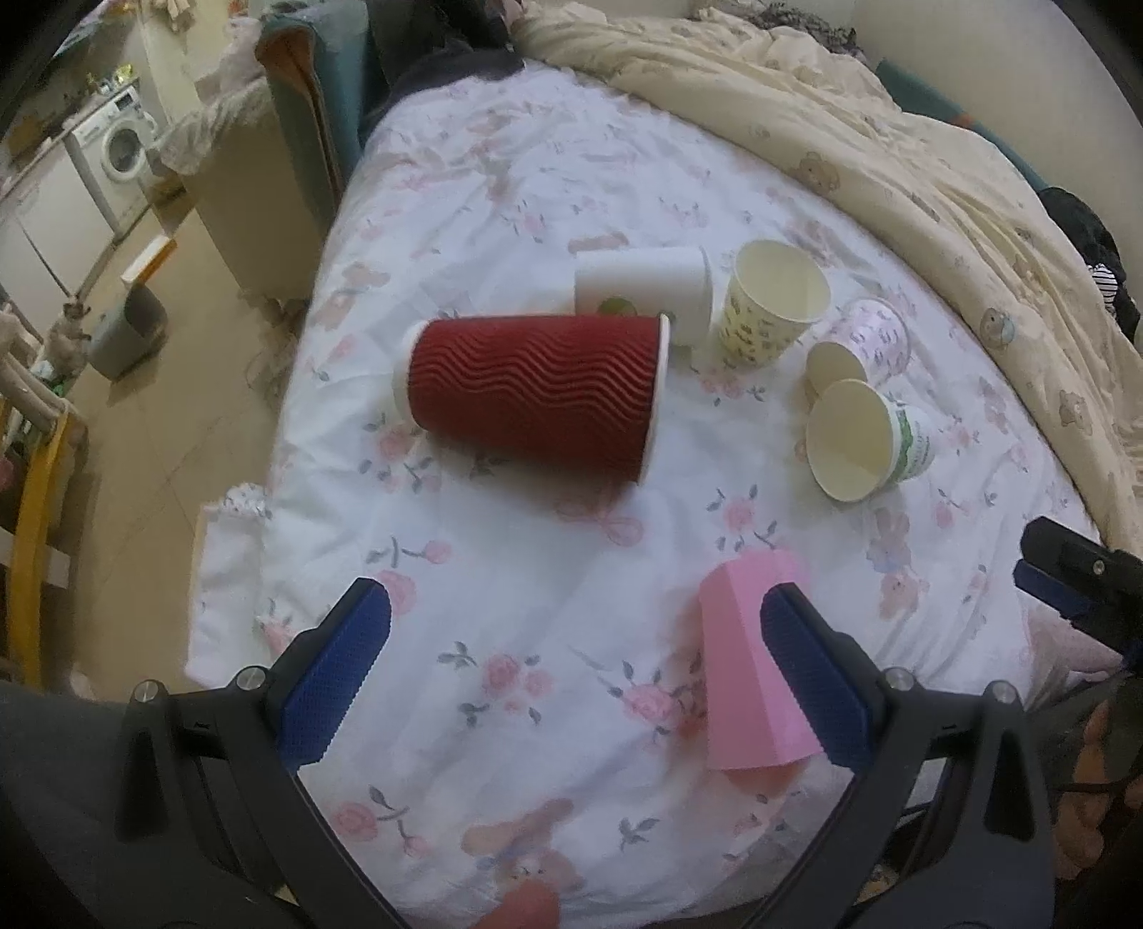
If the image is given a quarter turn clockwise, would the red ribbed cup at pixel [565, 391] end up below or above the pink-patterned cup at pixel [866, 343]?
=> above
Which way could the red ribbed cup at pixel [565, 391] slide in the image and risk hitting the yellow-patterned cup at pixel [779, 291], left or right?
=> right
